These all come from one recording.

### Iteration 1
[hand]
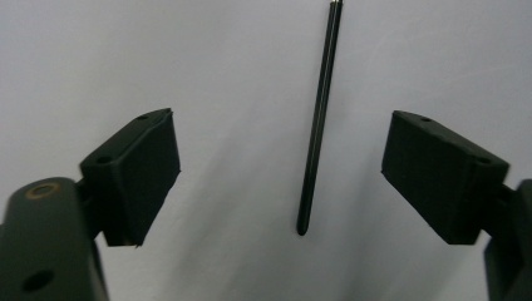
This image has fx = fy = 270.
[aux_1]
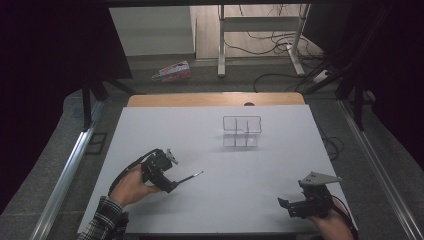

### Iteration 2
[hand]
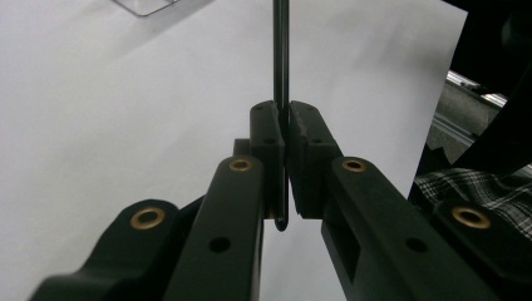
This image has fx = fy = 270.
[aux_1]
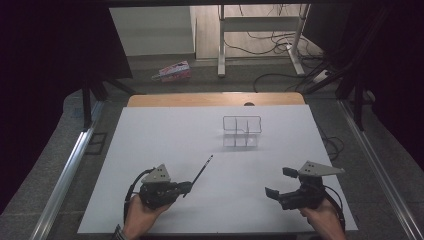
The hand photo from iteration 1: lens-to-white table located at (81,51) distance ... 14.6 cm
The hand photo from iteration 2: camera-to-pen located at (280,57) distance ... 11.0 cm
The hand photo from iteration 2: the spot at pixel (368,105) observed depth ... 27.1 cm
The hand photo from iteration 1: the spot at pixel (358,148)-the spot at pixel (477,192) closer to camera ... the spot at pixel (477,192)
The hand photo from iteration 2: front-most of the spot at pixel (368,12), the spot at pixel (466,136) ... the spot at pixel (368,12)
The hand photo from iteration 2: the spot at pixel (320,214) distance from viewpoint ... 9.3 cm
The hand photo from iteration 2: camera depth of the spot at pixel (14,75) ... 20.7 cm
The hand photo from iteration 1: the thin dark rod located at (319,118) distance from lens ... 13.6 cm
